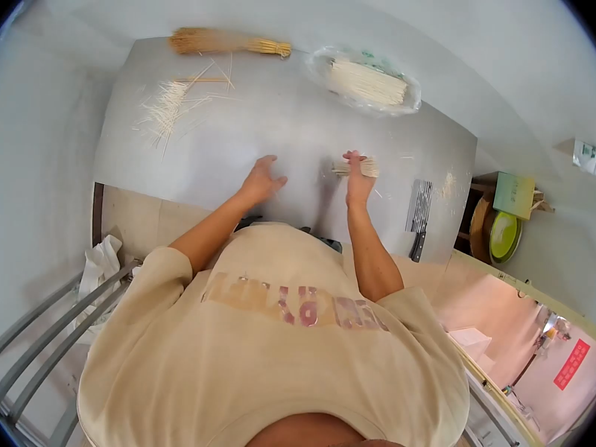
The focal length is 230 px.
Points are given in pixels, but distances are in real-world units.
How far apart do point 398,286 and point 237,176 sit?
1.823 feet

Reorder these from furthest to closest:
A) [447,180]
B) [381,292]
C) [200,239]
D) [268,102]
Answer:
[447,180] → [268,102] → [381,292] → [200,239]

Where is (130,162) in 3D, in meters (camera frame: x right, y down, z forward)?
(-0.563, -0.208, 0.602)

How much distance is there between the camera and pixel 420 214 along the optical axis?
75.4 centimetres

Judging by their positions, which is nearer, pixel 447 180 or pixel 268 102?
pixel 268 102

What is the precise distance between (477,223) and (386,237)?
63.9 centimetres

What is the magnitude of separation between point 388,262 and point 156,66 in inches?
35.96

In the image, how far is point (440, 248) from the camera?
81.2 centimetres

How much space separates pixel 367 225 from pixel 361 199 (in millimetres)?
62

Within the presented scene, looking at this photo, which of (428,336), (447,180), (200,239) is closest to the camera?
(428,336)

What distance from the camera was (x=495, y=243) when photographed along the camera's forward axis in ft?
3.770

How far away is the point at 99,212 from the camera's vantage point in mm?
1208

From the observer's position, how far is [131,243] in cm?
130.3

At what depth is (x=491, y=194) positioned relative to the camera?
1109mm

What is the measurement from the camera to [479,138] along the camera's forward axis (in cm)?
71.5

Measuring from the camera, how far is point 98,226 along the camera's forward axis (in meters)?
1.205

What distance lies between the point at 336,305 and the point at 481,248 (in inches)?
58.91

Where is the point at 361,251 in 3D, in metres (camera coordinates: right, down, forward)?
(0.139, 0.060, 0.484)

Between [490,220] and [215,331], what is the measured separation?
1648mm

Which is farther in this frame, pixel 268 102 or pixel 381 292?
pixel 268 102

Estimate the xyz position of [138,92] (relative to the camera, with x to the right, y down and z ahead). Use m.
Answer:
(-0.541, -0.451, 0.547)

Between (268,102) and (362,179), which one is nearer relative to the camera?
(362,179)

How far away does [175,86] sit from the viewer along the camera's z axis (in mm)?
563
